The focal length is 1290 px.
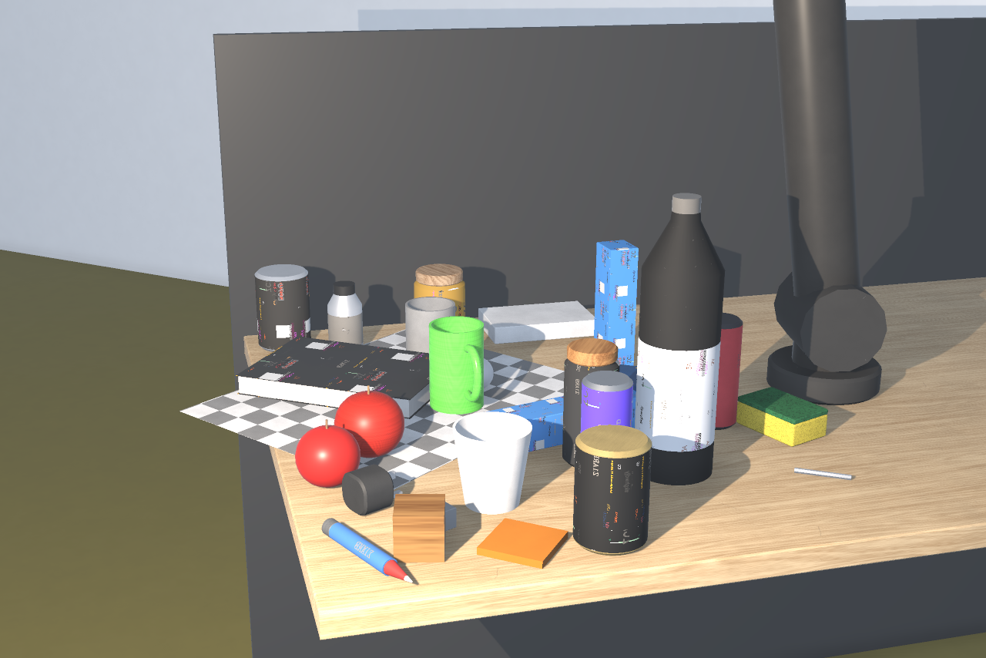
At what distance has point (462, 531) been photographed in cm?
129.8

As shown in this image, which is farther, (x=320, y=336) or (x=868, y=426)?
(x=320, y=336)

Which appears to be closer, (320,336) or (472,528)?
(472,528)

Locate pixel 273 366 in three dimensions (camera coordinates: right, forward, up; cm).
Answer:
(-28.6, 167.6, -4.9)

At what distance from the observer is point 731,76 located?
2056mm

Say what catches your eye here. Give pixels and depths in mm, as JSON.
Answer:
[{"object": "cube", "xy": [419, 528], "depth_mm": 1225}]

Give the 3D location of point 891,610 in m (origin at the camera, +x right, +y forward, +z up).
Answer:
(0.769, 2.485, -0.543)

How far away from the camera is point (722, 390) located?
1.53 m

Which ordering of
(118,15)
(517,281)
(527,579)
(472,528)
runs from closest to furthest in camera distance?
(527,579) → (472,528) → (517,281) → (118,15)

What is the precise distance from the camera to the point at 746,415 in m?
1.55

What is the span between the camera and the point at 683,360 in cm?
135.6

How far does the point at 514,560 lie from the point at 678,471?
0.823ft

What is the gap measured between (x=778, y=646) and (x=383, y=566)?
1.44 m

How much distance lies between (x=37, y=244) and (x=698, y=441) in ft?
14.29

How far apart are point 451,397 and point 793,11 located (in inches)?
24.04

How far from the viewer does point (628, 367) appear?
166.9cm

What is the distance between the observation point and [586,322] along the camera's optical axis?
186.8 centimetres

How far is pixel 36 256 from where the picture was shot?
5198mm
